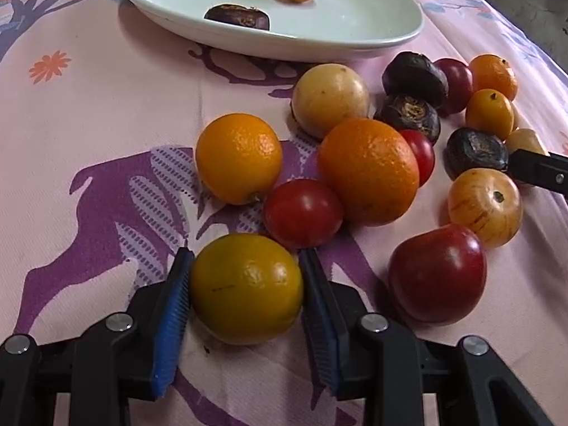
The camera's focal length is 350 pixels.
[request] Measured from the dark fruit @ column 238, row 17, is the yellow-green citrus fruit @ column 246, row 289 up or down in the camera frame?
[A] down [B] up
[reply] A
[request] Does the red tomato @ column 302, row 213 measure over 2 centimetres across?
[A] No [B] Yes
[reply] B
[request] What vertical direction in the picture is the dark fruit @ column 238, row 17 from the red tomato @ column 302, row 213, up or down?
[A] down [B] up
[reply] B
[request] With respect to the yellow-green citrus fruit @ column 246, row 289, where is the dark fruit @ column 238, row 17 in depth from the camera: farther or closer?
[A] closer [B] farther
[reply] B
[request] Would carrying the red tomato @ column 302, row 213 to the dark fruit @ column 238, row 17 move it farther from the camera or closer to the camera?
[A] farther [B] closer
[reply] A
